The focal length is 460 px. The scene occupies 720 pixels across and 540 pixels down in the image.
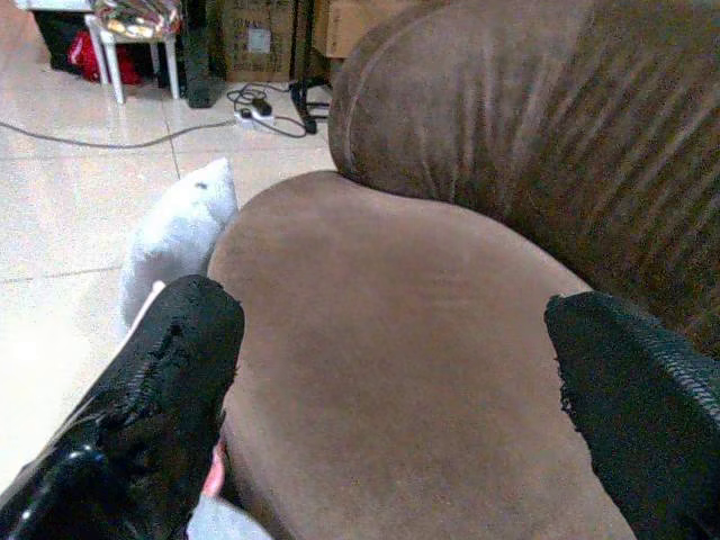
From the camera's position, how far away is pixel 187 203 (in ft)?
2.133

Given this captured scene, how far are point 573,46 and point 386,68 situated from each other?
0.262 metres

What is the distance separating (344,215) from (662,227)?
401 mm

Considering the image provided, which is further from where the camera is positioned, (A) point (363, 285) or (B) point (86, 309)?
(B) point (86, 309)

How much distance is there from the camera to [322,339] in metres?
0.454

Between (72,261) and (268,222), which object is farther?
(72,261)

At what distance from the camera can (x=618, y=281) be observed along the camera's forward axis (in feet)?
1.993

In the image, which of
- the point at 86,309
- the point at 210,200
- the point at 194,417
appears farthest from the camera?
the point at 86,309

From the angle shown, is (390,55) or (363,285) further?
(390,55)

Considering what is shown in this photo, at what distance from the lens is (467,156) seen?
2.347ft

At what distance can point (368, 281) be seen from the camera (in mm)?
517

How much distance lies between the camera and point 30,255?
1052 mm

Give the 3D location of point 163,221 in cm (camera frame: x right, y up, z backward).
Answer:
(-25.8, 5.8, -60.4)

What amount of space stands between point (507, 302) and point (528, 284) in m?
0.066

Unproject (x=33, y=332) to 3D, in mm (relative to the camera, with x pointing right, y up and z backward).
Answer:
(-638, -132, -893)

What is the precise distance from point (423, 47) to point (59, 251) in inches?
37.28

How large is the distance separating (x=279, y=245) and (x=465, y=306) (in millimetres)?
234

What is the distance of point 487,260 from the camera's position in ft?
2.020

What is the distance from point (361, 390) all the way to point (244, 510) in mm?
144

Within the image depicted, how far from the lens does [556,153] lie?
656 mm

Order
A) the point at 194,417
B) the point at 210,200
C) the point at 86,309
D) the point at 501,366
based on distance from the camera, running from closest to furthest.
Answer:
the point at 194,417 → the point at 501,366 → the point at 210,200 → the point at 86,309

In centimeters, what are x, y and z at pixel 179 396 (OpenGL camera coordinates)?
(-2.6, -1.9, -6.7)

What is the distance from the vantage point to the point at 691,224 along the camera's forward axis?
1.752 feet
